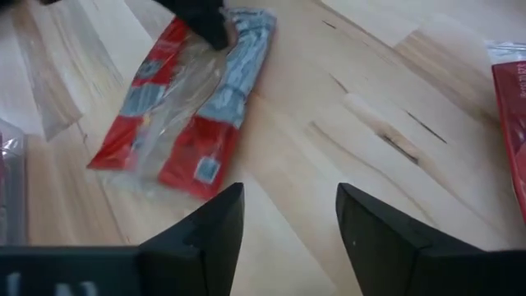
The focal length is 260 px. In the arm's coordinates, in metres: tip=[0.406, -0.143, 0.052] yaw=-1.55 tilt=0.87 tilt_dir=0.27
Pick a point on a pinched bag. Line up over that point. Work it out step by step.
Pinched bag: pixel (185, 108)
Going straight down, the gripper lands at: (309, 219)
Error right in the image ≈ -0.078 m
Error up in the image ≈ 0.075 m
Image right, in the arm's axes = (cos(yaw), sin(yaw)) = (cos(-1.55), sin(-1.55)) = (0.021, -1.000)
Image up, in the arm's axes = (-sin(yaw), cos(yaw)) = (1.000, 0.021)
Move = error right × image right + error up × image up = -0.078 × (0.021, -1.000) + 0.075 × (1.000, 0.021) = (0.073, 0.080) m
Target = tip + move = (0.406, -0.143) + (0.073, 0.080) = (0.479, -0.063) m
Distance to move = √(0.073² + 0.080²) = 0.108 m
Lined up before the move (within 0.02 m)? 0.108 ≥ 0.02, so no
